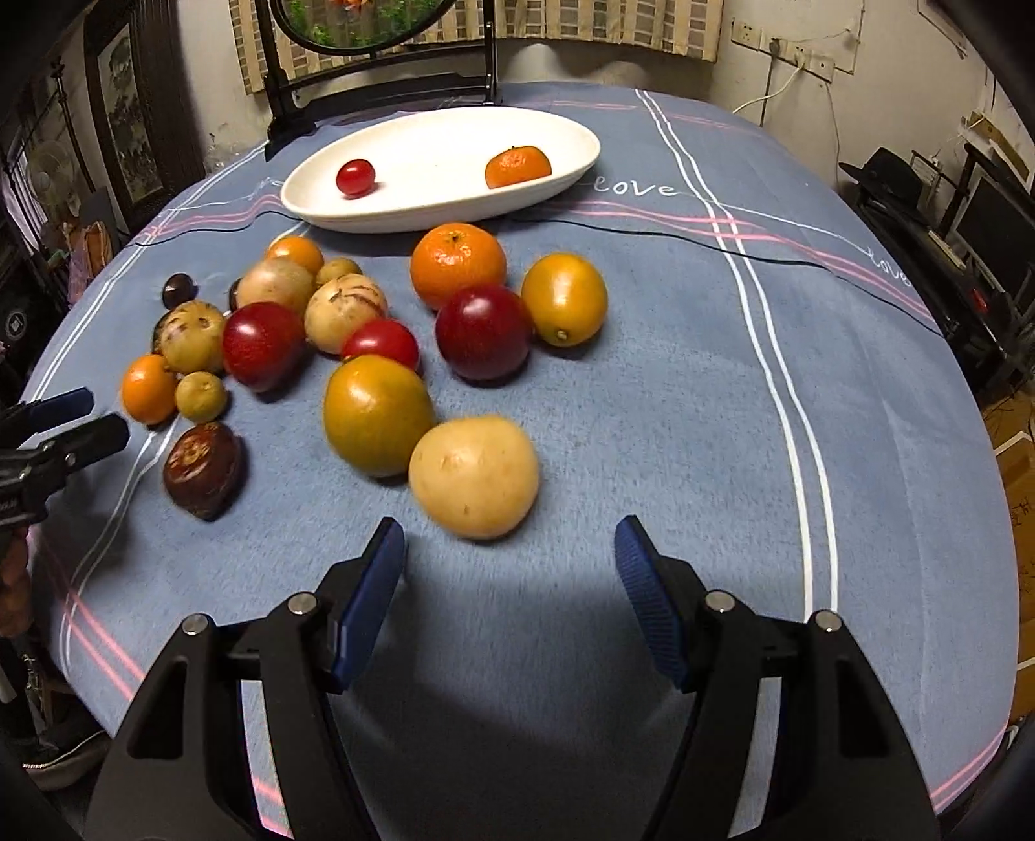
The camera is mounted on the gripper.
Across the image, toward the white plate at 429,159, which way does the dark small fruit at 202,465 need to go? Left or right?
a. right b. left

a.

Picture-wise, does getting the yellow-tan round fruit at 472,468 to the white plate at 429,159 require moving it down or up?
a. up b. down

a.

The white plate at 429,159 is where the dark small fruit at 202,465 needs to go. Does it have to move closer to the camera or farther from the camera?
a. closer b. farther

b.

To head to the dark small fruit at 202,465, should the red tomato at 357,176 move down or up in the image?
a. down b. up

a.

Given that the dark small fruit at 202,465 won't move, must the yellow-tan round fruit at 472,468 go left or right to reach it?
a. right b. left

b.

